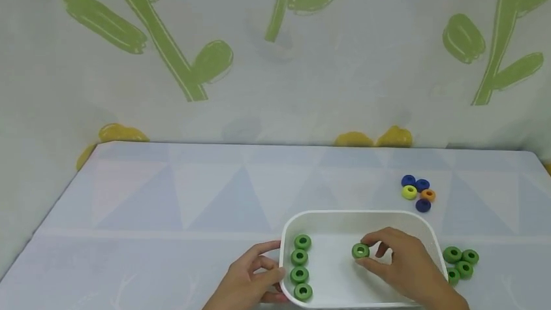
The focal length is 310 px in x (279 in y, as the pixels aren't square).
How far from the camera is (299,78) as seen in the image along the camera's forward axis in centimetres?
59.5

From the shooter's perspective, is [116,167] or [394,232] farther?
[116,167]

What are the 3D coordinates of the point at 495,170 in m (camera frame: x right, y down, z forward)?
(0.490, 0.037, 0.612)

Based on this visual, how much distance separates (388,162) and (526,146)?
14.40 inches

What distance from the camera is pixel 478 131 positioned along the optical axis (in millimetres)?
646

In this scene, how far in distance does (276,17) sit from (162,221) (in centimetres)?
43.3

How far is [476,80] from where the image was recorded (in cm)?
55.8

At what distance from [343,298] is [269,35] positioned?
1.604 feet

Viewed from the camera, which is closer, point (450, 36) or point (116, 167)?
point (450, 36)

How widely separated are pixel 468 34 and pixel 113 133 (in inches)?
29.10

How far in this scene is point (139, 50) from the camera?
0.59 metres

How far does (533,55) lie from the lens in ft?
1.69

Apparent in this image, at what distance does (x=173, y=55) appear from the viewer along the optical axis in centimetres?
58.3

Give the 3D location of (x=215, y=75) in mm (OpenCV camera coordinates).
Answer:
(-109, -166, 609)

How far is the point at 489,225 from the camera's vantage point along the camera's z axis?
50.9cm

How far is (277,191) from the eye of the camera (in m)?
0.61

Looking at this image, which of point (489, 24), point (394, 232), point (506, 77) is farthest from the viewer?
point (506, 77)

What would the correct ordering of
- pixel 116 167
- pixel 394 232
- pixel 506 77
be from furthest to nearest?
pixel 116 167 → pixel 506 77 → pixel 394 232

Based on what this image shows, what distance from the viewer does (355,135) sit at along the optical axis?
68.7cm

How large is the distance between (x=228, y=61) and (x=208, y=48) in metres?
0.04

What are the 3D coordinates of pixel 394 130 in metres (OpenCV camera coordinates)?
(0.274, -0.064, 0.672)

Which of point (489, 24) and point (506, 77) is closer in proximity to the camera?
point (489, 24)

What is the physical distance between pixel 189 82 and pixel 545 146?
778mm
